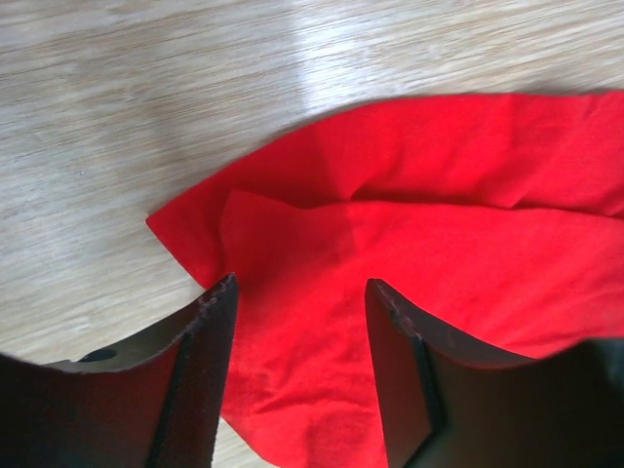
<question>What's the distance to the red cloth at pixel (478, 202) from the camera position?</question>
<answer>20.1 centimetres.</answer>
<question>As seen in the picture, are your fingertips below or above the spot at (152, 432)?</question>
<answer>Above.</answer>
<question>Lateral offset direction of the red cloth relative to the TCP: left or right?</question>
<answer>Right.</answer>
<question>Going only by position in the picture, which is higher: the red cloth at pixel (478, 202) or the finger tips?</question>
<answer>The red cloth at pixel (478, 202).</answer>
